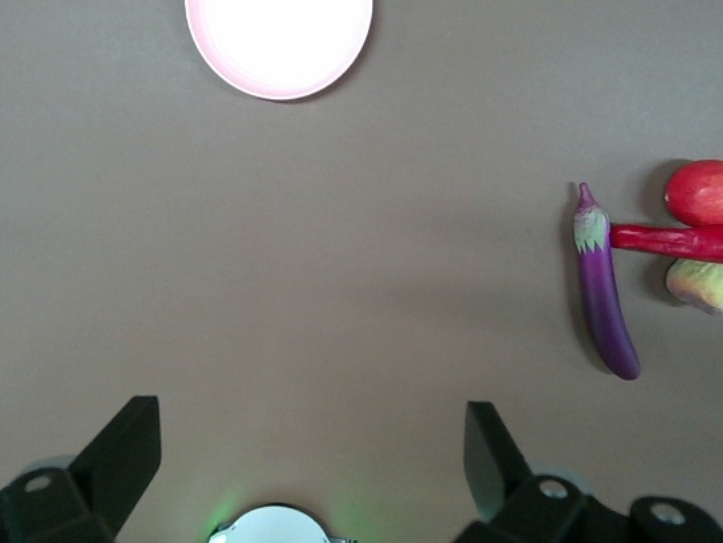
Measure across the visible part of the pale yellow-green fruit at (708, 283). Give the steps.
Actual size ≈ 5.6 cm
Edge pixels: (706, 312), (710, 263)
Apparent size = sqrt((710 - 706)^2 + (312 - 263)^2) = 49 px
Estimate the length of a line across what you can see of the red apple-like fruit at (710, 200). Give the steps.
Actual size ≈ 7.0 cm
Edge pixels: (710, 160), (710, 224)
Apparent size = 224 - 160 = 64 px
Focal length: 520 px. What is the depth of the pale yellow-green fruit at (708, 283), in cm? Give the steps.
Depth = focal length * actual size / apparent size = 520 * 5.6 / 49 = 59.4 cm
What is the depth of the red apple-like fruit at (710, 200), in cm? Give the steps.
Depth = focal length * actual size / apparent size = 520 * 7.0 / 64 = 56.9 cm
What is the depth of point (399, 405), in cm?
66.6
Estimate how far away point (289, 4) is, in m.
0.557
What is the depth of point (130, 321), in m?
0.647
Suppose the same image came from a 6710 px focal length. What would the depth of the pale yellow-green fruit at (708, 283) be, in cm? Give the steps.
Depth = focal length * actual size / apparent size = 6710 * 5.6 / 49 = 766.9 cm
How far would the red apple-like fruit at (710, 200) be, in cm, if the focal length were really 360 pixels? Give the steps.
Depth = focal length * actual size / apparent size = 360 * 7.0 / 64 = 39.4 cm
